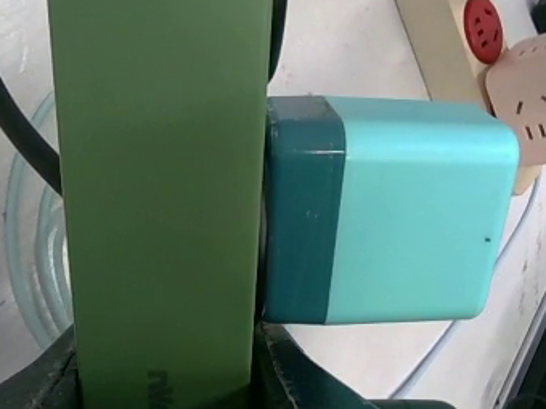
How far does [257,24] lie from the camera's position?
80mm

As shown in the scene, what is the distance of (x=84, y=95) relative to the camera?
8.0 centimetres

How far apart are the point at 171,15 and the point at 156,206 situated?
0.03m

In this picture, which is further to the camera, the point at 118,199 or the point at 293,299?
the point at 293,299

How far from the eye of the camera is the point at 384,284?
0.12 metres

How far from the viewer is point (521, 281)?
0.42m

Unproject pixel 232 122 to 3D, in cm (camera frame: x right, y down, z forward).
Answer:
(-0.6, -1.1, 8.5)

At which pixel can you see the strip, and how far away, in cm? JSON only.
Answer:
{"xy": [159, 111], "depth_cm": 8.2}

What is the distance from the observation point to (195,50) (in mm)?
80

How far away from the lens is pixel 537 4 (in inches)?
18.11

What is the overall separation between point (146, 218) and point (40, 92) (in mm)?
132

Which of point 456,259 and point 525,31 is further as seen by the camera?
point 525,31

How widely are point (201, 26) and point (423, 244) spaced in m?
0.06

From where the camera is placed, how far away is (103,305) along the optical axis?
0.303 feet

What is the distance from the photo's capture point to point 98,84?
0.08 m

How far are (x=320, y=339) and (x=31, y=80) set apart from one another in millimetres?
164

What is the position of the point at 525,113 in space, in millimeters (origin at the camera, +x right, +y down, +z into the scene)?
(126, -46, 326)

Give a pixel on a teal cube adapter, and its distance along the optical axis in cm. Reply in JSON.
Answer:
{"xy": [384, 210], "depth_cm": 11.0}

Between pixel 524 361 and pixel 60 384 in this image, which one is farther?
pixel 524 361
